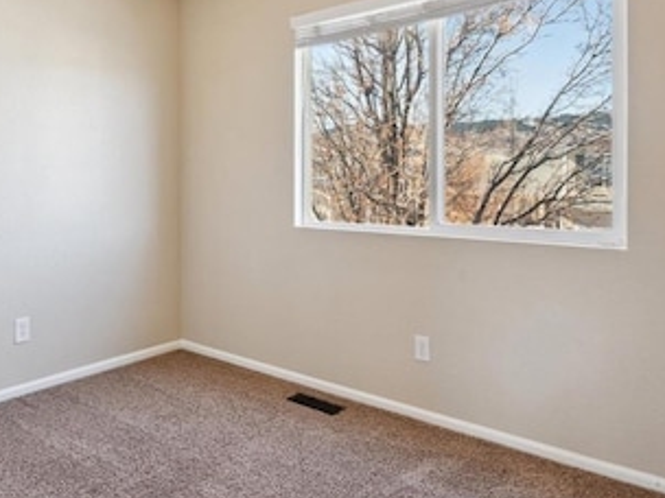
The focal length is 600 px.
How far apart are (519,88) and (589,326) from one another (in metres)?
1.02

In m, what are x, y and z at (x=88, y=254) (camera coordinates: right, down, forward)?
(-1.40, 0.04, 3.24)

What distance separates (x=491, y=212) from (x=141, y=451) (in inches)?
72.9

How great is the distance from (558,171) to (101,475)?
87.2 inches

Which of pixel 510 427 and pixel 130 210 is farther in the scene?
pixel 130 210

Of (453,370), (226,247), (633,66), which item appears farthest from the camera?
(226,247)

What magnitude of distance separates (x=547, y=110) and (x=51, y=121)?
7.83 feet

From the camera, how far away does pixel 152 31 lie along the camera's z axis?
3515mm

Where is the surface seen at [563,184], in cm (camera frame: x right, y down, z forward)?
(91, -28, 275)

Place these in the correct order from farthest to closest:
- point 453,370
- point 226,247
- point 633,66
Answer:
point 226,247
point 453,370
point 633,66

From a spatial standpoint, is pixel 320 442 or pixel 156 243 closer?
pixel 320 442

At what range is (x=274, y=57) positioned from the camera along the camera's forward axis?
336cm

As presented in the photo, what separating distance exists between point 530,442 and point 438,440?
356mm

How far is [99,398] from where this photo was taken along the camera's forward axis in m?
2.98

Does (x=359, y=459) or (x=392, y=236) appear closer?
(x=359, y=459)

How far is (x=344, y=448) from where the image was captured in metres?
2.71

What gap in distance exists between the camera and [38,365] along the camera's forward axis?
3.01 metres

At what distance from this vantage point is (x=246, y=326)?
3.64 m

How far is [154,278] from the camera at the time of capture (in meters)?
3.70

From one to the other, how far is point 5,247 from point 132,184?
36.0 inches

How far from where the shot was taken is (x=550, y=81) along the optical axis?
8.99ft

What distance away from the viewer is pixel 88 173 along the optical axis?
320 cm

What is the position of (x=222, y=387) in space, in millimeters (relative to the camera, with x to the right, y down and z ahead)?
(-619, 747, 3289)
